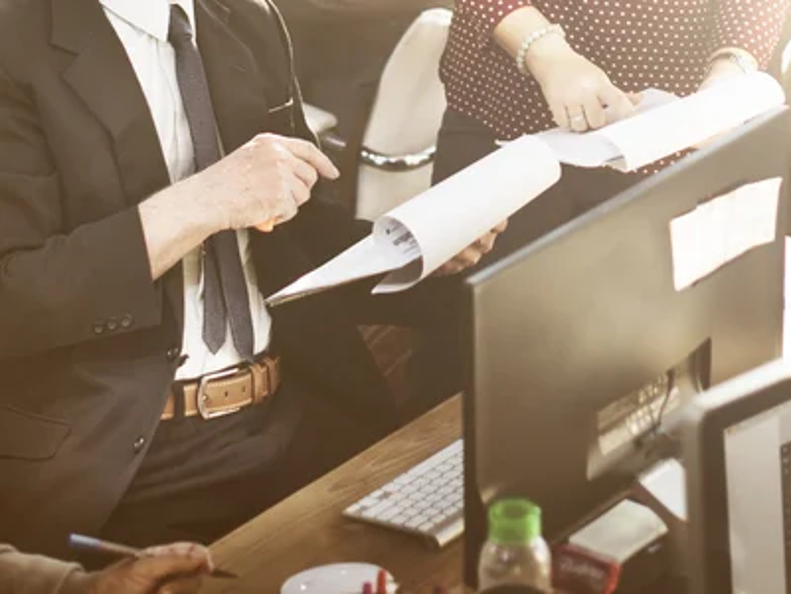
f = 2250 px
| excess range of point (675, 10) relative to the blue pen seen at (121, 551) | 1.9 feet |
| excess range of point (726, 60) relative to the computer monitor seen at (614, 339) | 2.1 feet |
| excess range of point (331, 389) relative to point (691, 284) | 1.8 feet |
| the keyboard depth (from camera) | 6.4 feet |
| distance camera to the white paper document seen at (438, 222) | 6.3 feet |
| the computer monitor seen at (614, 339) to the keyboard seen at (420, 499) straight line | 1.0 feet |
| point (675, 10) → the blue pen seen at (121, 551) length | 3.0 feet |
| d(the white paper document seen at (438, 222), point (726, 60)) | 1.8 feet |
